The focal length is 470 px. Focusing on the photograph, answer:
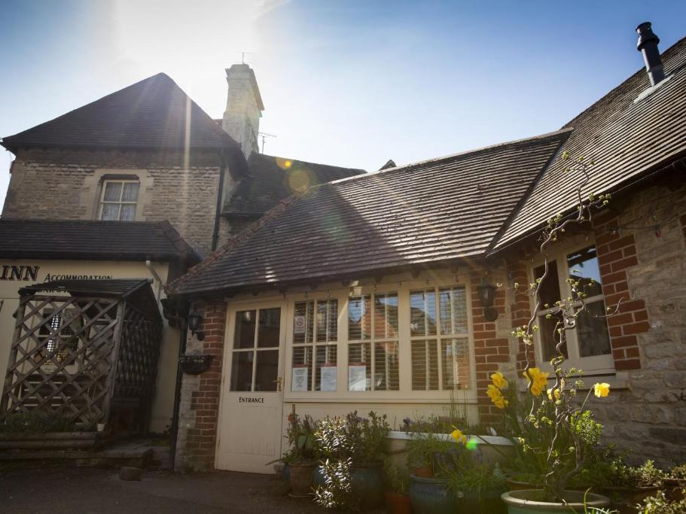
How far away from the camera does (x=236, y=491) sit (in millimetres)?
5937

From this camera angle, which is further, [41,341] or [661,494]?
[41,341]

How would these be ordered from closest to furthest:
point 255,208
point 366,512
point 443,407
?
1. point 366,512
2. point 443,407
3. point 255,208

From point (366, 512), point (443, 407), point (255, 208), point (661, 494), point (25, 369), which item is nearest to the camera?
point (661, 494)

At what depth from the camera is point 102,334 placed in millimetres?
8742

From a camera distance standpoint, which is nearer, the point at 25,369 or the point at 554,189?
the point at 554,189

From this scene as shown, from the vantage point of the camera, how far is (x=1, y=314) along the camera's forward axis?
10.8 meters

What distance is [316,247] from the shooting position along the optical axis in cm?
787

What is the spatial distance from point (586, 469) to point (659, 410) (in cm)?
92

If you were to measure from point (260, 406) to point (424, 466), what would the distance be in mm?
3434

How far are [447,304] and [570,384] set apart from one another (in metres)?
1.83

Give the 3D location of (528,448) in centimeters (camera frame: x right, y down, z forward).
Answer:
(147, 151, 364)

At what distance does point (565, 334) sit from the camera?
16.8 ft

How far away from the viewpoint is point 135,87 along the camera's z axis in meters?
16.3

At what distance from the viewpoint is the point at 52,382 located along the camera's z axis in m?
8.56

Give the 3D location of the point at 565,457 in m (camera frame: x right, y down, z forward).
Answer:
(1.69, 1.52, 3.49)

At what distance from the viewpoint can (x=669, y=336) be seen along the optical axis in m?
3.86

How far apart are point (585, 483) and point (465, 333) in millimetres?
2597

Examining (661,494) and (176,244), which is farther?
(176,244)

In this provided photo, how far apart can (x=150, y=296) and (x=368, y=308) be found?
557cm

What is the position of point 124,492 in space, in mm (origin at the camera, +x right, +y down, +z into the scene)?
(-2784, 3010, 6027)

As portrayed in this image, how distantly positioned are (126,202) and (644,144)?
12.7 m

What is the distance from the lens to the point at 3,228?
12.1m
